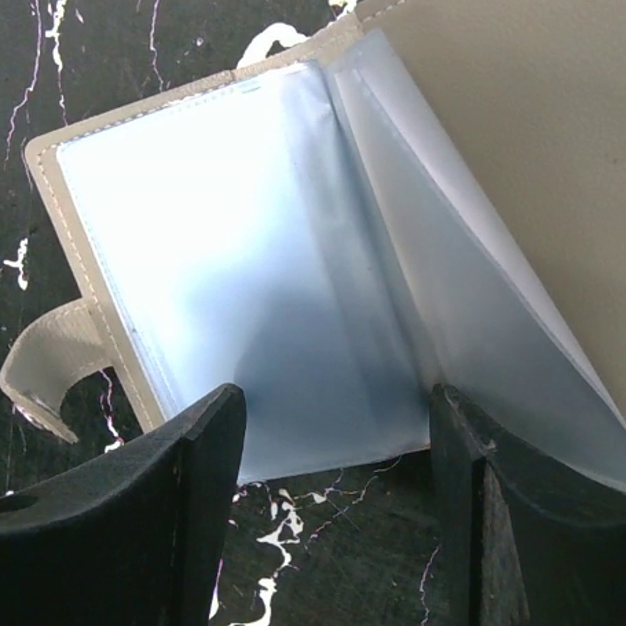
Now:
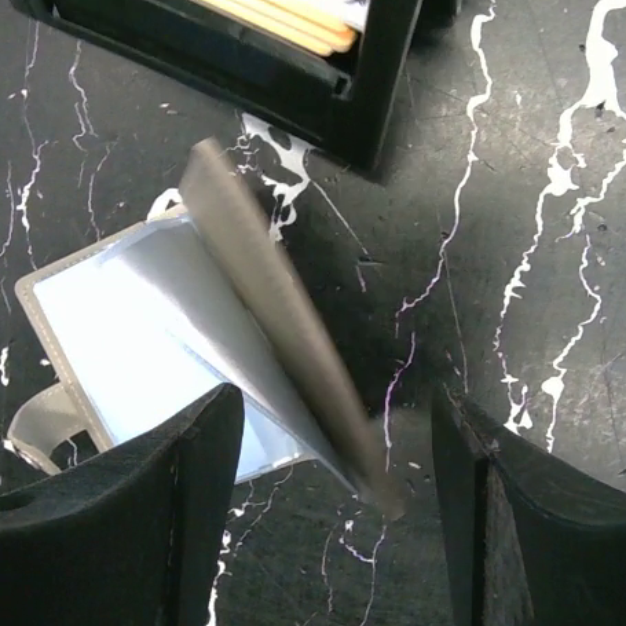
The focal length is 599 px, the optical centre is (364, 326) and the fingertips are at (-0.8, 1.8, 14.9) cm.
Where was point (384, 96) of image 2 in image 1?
out of view
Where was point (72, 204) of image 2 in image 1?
[126, 35]
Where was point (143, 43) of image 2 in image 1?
out of view
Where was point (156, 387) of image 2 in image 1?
[219, 321]
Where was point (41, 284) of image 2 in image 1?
[67, 148]
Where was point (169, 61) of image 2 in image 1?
out of view
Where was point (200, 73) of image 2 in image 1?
out of view
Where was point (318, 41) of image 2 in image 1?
out of view
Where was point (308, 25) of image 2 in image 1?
out of view
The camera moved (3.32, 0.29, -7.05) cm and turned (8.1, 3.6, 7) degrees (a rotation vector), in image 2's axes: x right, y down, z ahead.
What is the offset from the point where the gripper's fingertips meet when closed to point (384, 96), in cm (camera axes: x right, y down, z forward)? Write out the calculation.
Same point in image 1: out of view, so can't triangulate
Depth by eye ≈ 15.8 cm
Right of the camera = (x − centre x) × depth / focal length = (384 − 364) × 15.8 / 599 = 0.5 cm
Down from the camera = (y − centre y) × depth / focal length = (96 − 326) × 15.8 / 599 = -6.1 cm
Offset = (right, down, depth) − fingertips = (0.5, -6.1, 15.8) − (-0.8, 1.8, 14.9) = (1.3, -7.9, 0.9) cm
Between the fingers? no
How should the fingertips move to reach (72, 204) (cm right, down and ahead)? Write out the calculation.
Same point in image 1: (126, 35)
Lens distortion: small
With the camera's turn undone = (126, 35) rotated by (-8.1, -3.6, -7) degrees = (67, 159)
Disparity in y = 159 − 204 = -45 px
Pixels from centre = 159 − 326 = -167 px
Depth = (focal length × move down − pixels from centre × move ahead) / disparity = (599 × 0.29 − (-167) × (-7.05)) / (-45) = (173.71 − 1177.35) / (-45) = -1003.64 / (-45) = 22.3 cm
Right of the camera = (x − centre x) × depth / focal length = (72 − 364) × 22.3 / 599 = -10.9 cm
Down from the camera = (y − centre y) × depth / focal length = (204 − 326) × 22.3 / 599 = -4.5 cm
Offset = (right, down, depth) − fingertips = (-10.9, -4.5, 22.3) − (-0.8, 1.8, 14.9) = (-10.1, -6.3, 7.4) cm
Between the fingers? no
